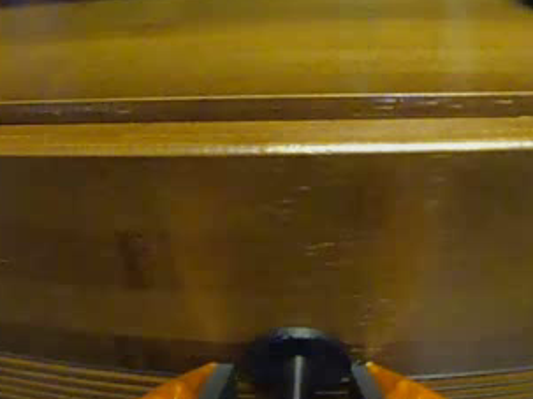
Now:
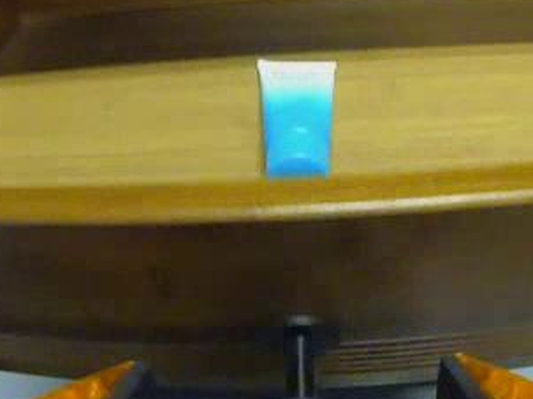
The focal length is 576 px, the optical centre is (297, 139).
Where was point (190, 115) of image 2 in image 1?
out of view
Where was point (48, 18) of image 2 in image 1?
out of view
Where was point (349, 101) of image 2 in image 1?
out of view
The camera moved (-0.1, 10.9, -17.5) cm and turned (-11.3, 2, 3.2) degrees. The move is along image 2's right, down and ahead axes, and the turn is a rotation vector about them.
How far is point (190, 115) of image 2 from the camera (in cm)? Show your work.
Match in image 1: out of view, so can't triangulate
Depth by eye ≈ 34.3 cm
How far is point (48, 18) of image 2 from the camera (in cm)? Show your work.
Match in image 1: out of view, so can't triangulate
Depth by eye ≈ 45.0 cm
